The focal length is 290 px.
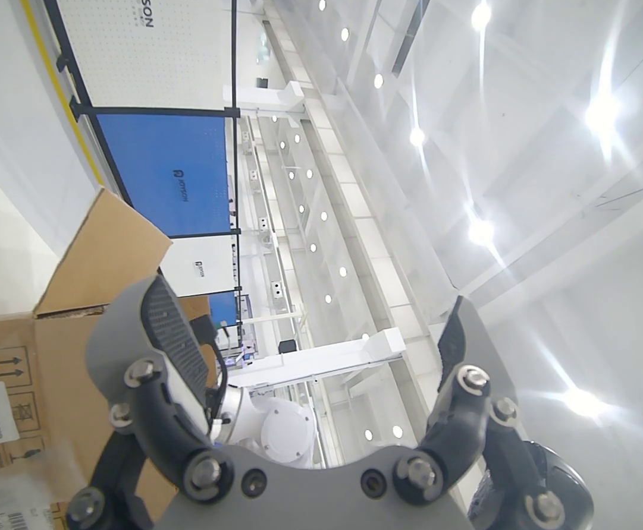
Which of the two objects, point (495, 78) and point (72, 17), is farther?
point (495, 78)

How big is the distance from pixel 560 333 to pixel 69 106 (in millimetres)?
7001

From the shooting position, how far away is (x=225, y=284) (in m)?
4.175

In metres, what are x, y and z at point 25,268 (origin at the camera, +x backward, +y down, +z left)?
(-0.432, 0.004, 0.487)

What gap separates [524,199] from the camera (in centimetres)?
540.3

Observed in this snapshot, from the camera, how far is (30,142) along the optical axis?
1.435m

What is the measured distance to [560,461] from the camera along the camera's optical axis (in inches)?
18.21

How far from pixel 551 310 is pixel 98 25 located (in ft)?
22.118

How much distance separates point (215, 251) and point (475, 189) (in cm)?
567.8

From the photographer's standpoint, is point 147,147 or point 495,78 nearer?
point 147,147

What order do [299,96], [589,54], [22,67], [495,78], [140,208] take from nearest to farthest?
1. [22,67]
2. [140,208]
3. [589,54]
4. [495,78]
5. [299,96]

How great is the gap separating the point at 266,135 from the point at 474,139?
9.682 m

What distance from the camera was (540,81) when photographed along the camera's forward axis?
15.750 ft

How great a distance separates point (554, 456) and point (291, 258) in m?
11.607

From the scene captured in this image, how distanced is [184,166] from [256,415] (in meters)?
2.649

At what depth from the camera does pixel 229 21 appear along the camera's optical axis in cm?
183.3

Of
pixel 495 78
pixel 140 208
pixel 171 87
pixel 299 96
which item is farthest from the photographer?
pixel 299 96

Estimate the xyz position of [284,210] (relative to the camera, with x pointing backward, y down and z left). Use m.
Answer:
(-12.554, -2.374, 1.618)

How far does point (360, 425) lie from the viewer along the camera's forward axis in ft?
30.557

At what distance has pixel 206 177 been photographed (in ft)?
8.731

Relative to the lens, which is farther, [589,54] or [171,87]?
[589,54]

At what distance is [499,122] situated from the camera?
5684 millimetres

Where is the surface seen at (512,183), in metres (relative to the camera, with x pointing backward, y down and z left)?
(-5.597, -1.587, -3.721)
